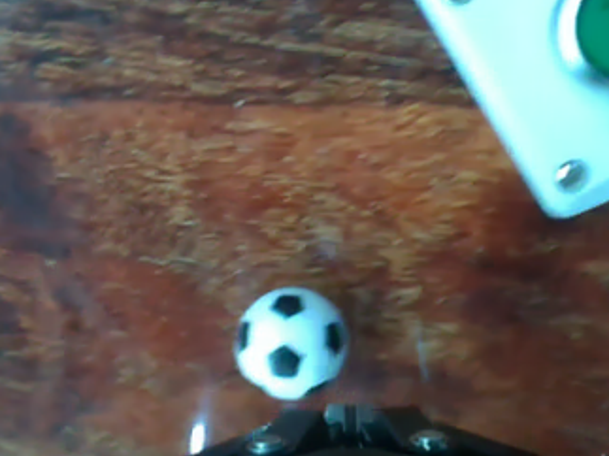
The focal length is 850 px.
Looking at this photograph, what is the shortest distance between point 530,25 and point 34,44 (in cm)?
17.0

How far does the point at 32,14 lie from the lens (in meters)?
0.283

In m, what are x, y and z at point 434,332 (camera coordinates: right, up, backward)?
(0.045, -0.036, -0.292)

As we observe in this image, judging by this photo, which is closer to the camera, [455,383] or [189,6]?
[189,6]

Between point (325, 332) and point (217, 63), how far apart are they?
0.308 feet

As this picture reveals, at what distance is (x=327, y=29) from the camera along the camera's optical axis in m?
0.271

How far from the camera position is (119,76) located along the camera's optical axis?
0.284 m

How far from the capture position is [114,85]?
0.285 metres

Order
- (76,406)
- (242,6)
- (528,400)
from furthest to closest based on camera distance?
(76,406) → (528,400) → (242,6)

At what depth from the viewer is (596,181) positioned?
0.652ft

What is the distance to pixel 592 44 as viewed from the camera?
18.0 cm

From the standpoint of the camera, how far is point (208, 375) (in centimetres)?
30.8

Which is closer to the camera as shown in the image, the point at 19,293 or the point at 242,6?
the point at 242,6

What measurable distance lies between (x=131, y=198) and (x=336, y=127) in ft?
0.245

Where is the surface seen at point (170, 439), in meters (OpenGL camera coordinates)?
(-0.048, -0.076, -0.316)

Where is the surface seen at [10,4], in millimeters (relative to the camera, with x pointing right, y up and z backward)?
(-96, 73, -283)

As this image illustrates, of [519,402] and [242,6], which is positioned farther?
[519,402]

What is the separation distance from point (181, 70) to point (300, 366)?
103mm

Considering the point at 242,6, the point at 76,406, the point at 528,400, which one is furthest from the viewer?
the point at 76,406

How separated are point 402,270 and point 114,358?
108 millimetres

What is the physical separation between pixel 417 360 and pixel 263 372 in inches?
2.30

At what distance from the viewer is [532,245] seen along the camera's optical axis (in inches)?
11.01

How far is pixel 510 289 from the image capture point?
0.933 feet
